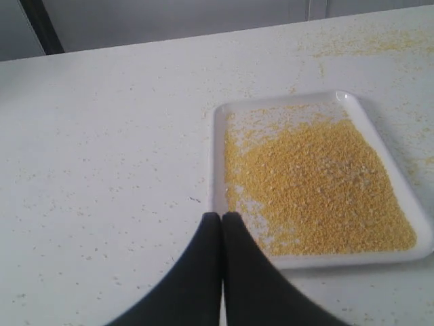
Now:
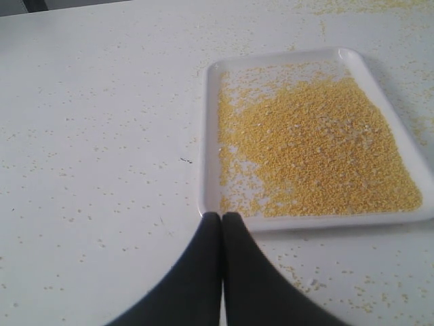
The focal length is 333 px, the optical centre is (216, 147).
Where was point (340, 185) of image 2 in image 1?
[340, 224]
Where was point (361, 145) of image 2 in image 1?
[358, 185]
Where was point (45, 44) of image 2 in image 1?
[63, 86]
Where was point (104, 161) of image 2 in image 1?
[119, 201]
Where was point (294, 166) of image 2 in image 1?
[296, 205]
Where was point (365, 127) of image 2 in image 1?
[362, 168]
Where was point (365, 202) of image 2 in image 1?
[363, 242]
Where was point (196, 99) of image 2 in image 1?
[203, 139]
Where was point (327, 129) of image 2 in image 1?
[327, 170]
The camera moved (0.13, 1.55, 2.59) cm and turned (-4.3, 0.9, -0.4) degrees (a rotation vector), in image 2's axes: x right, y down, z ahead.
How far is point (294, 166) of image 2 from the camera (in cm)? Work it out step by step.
Same point in image 1: (296, 205)
Lens distortion: small
Corrected for the turn = (296, 205) rotated by (4.3, -0.9, 0.4) degrees = (289, 180)
Shift in y = 180 - 166 = 14 px
Pixels from centre = 180 - 147 = 33 px
Depth = (focal length × move down - pixels from centre × move ahead) / shift = (333 × 1.55 - 33 × 2.59) / 14 = (516.15 - 85.47) / 14 = 430.68 / 14 = 30.8 cm
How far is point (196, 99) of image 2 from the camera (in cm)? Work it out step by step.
Same point in image 1: (203, 139)
Lens distortion: small
Corrected for the turn = (203, 139) rotated by (4.3, -0.9, 0.4) degrees = (198, 114)
Shift in y = 114 - 99 = 15 px
Pixels from centre = 114 - 147 = -33 px
Depth = (focal length × move down - pixels from centre × move ahead) / shift = (333 × 1.55 - (-33) × 2.59) / 15 = (516.15 - (-85.47)) / 15 = 601.62 / 15 = 40.1 cm
